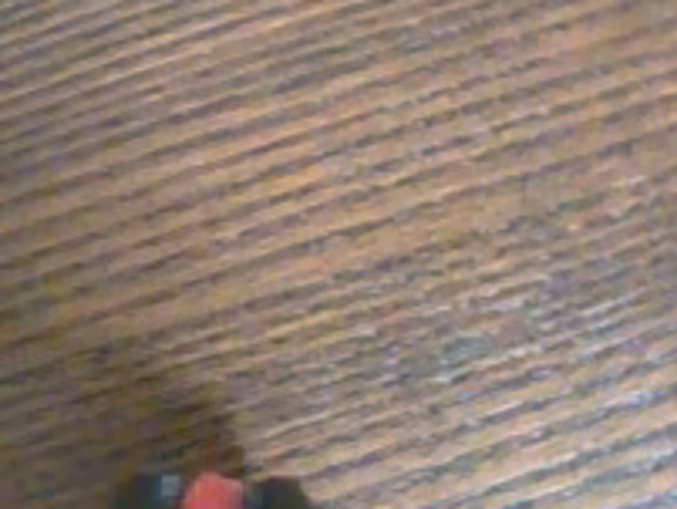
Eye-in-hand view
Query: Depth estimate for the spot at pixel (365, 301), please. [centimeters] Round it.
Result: roughly 10 centimeters
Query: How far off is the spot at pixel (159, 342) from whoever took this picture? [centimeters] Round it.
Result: roughly 10 centimeters
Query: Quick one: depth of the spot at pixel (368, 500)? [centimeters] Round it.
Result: roughly 10 centimeters
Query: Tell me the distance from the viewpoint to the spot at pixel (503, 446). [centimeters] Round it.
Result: roughly 10 centimeters
